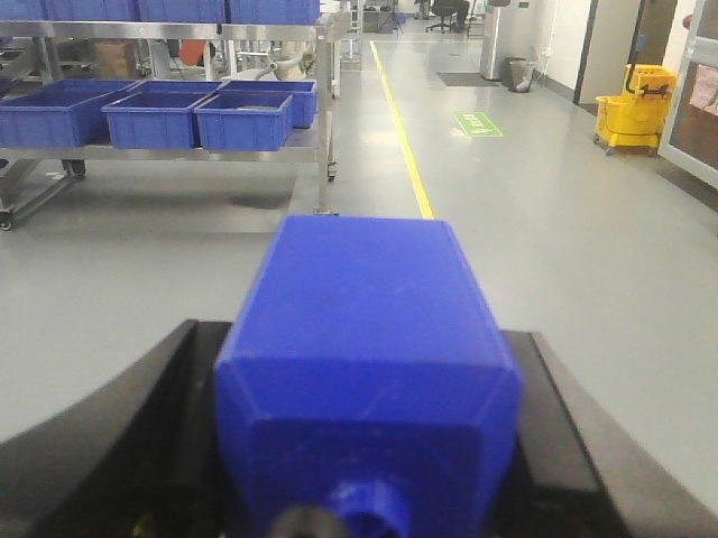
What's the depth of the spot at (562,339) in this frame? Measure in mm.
approx. 1812 mm
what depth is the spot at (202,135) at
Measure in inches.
approx. 88.3 in
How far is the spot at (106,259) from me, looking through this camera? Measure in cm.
approx. 229.7 cm
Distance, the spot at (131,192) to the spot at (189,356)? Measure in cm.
approx. 309.7 cm
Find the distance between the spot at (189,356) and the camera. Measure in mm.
approx. 98 mm
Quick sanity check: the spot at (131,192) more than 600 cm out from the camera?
no
